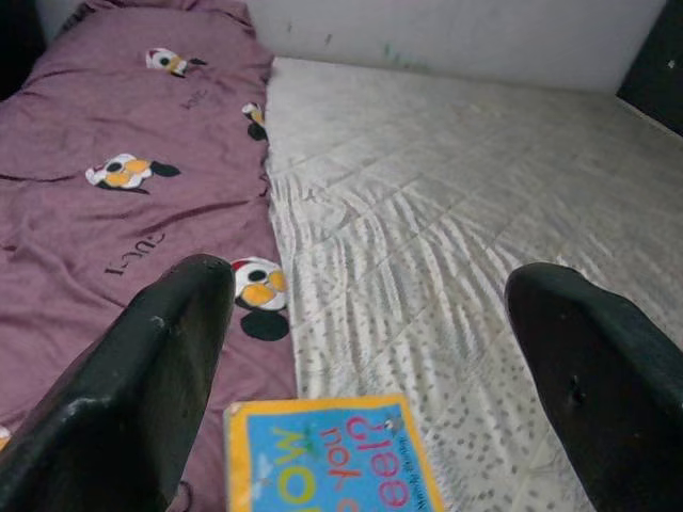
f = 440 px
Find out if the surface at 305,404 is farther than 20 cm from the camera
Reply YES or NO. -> YES
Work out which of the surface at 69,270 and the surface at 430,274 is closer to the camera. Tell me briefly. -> the surface at 69,270
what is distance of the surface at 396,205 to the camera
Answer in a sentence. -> The camera is 75.4 cm from the surface at 396,205.
